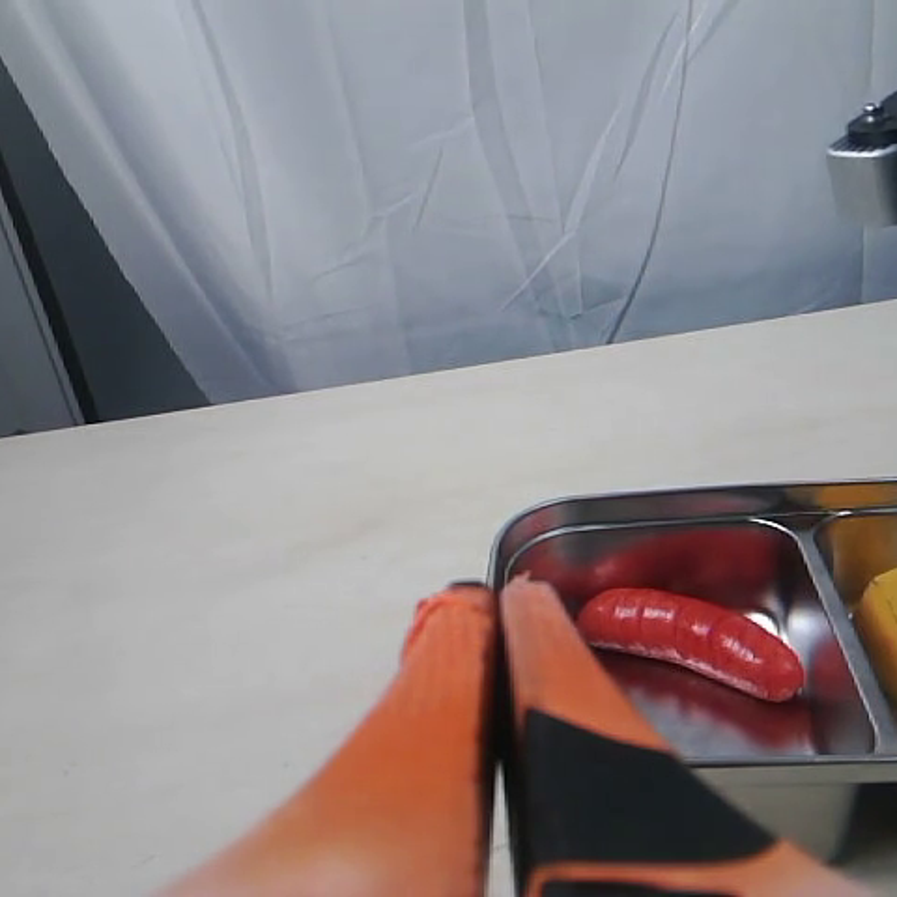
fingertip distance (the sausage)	28.5 centimeters
